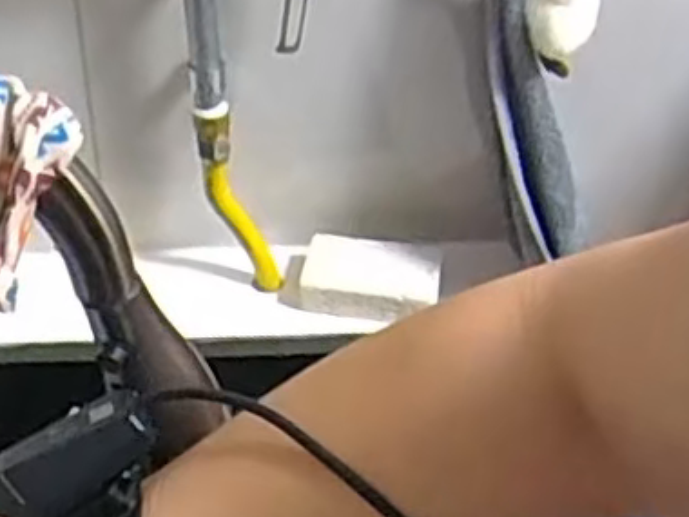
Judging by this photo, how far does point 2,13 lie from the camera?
2.552 ft

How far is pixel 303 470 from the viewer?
1.297ft

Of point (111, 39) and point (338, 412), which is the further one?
point (111, 39)

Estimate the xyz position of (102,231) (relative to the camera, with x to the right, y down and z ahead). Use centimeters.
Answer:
(-9.6, -1.1, 41.9)

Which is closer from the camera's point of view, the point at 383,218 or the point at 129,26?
the point at 129,26

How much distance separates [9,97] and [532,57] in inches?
17.69

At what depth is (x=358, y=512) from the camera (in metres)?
0.391

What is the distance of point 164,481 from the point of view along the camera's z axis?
1.412 ft

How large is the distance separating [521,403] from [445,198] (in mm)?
608

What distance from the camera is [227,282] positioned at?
883 mm

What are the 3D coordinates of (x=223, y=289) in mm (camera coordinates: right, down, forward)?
(-99, 26, 875)

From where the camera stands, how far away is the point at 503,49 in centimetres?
74.2

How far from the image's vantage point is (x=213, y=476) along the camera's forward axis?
416 mm

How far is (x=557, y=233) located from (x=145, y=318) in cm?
43.2

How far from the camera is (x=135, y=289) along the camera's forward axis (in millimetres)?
438

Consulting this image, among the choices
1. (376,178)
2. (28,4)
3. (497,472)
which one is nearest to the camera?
(497,472)

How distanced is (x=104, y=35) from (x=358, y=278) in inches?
10.34

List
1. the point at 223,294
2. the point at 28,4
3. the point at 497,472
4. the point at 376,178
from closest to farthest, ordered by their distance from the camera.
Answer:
the point at 497,472 < the point at 28,4 < the point at 223,294 < the point at 376,178

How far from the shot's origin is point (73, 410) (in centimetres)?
43.4

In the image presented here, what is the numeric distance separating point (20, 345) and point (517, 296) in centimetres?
52.4

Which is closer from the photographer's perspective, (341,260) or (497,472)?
(497,472)

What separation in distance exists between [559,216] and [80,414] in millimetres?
466

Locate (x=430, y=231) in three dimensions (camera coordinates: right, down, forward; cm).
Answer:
(7.2, -2.2, 91.9)
